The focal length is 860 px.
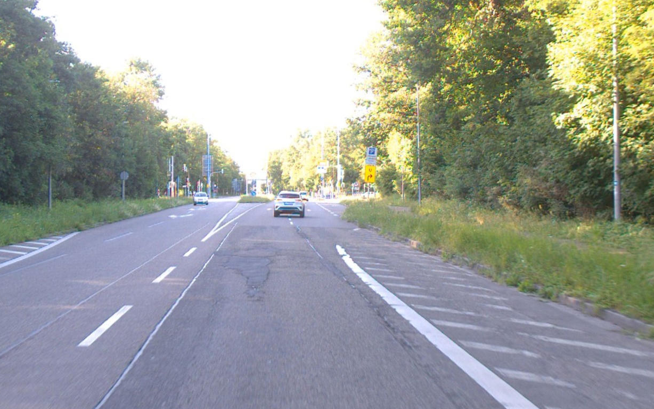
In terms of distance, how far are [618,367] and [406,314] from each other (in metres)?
3.68

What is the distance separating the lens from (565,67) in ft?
79.3

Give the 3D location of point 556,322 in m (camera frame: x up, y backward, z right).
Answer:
(-1.44, -11.10, 2.93)

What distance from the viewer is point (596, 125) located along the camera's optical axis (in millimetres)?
24878

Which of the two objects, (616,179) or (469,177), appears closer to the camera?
(616,179)

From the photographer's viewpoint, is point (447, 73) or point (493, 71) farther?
point (447, 73)

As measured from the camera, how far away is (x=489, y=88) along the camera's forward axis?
118 feet

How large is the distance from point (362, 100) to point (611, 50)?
46874 millimetres

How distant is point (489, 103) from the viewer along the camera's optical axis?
3619cm

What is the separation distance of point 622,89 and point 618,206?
436 centimetres

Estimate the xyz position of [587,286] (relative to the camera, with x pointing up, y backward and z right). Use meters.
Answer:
(-1.16, -13.02, 3.89)

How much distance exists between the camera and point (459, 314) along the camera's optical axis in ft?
37.9

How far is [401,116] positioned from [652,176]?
4298 cm

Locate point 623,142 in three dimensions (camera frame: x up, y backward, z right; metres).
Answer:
(1.58, -23.29, 7.95)

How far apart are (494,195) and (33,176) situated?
2841cm

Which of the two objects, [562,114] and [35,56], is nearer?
[562,114]

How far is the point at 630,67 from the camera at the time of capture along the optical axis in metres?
22.6

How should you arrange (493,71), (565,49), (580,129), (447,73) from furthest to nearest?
(447,73) > (493,71) > (580,129) > (565,49)

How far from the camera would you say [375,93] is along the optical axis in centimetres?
6789

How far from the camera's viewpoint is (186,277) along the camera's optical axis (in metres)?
15.7

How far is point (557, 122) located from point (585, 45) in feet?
9.44

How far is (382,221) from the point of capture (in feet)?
116

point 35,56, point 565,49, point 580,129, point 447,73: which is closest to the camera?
point 565,49
